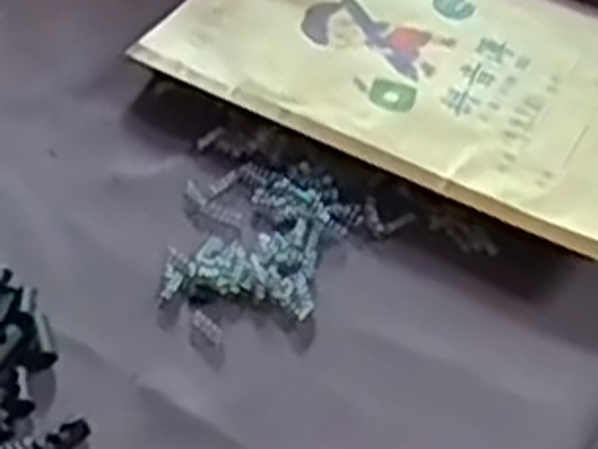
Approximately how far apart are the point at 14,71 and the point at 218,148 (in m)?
0.100

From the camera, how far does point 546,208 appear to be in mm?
465

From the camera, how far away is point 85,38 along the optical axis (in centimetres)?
53.2

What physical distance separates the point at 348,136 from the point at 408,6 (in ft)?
0.311

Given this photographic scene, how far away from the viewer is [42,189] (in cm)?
47.9

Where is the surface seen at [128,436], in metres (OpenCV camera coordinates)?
(-0.057, 0.071, 0.406)

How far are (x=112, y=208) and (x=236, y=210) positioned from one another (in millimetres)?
49

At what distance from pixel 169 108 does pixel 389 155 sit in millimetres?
94

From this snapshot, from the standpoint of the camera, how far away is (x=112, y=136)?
498 millimetres

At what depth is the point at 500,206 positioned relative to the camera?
46.8 centimetres

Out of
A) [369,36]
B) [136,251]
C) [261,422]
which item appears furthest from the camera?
[369,36]

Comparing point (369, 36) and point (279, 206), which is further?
point (369, 36)

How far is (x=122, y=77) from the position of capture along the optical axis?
1.687 feet

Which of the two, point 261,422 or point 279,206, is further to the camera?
point 279,206

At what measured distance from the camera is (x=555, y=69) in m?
0.525

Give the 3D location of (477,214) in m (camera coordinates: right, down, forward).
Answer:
(0.068, -0.004, 0.471)

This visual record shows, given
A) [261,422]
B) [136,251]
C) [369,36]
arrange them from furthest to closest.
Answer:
1. [369,36]
2. [136,251]
3. [261,422]

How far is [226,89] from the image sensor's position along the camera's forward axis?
0.502 metres

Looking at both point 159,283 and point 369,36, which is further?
point 369,36

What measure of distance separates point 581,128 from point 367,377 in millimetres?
148

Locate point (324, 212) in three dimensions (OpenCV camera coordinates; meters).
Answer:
(0.010, -0.005, 0.473)

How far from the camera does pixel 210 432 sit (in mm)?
407

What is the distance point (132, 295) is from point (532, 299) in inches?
5.82
